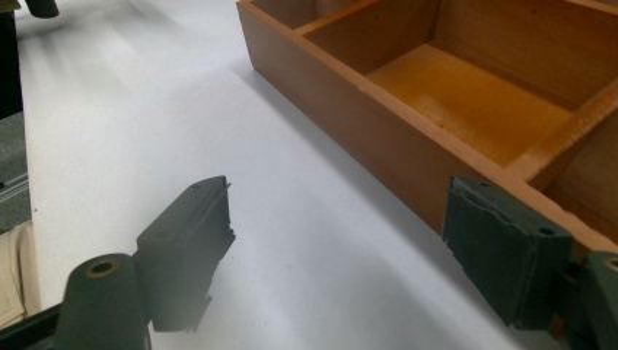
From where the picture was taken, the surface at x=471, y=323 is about 4.7in away.
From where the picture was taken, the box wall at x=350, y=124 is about 6.3in away.
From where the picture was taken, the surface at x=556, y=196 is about 5.8in away.
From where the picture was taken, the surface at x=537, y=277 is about 2.5in away.
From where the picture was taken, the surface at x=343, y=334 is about 4.8in away.
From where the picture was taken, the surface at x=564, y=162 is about 5.0in away.
